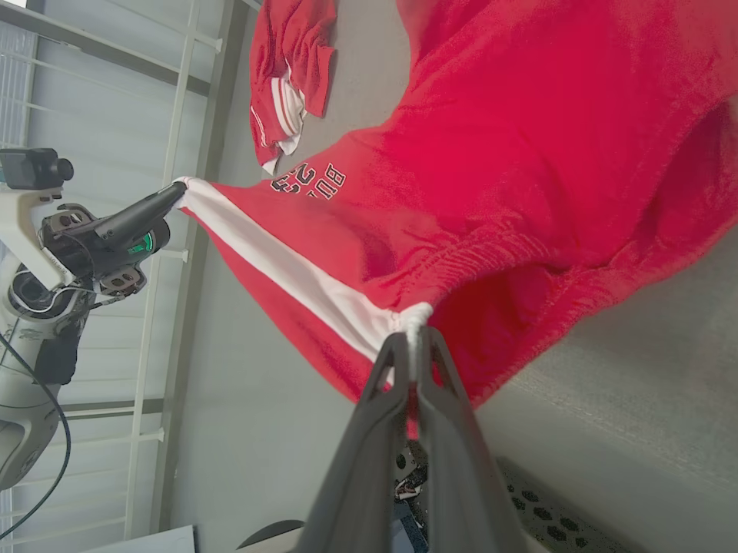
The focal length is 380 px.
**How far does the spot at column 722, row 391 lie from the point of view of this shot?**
It's roughly 147 mm from the lens.

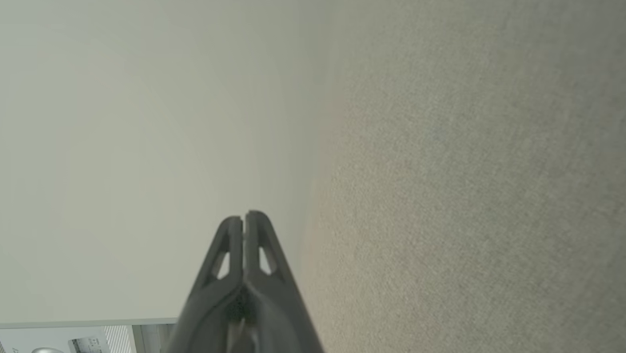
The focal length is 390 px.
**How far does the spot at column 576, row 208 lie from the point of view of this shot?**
It's roughly 161 mm from the lens.

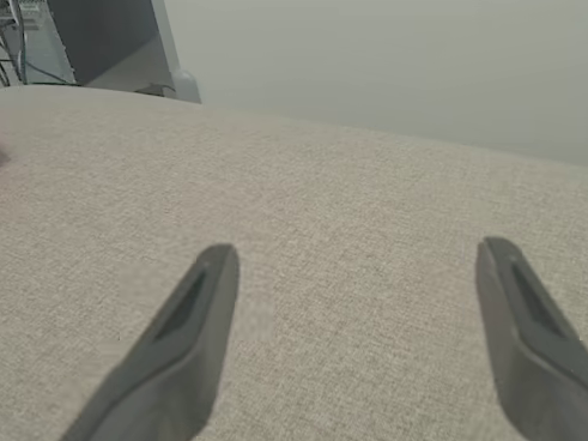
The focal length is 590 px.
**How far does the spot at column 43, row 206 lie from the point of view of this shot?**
It's roughly 350 mm from the lens.

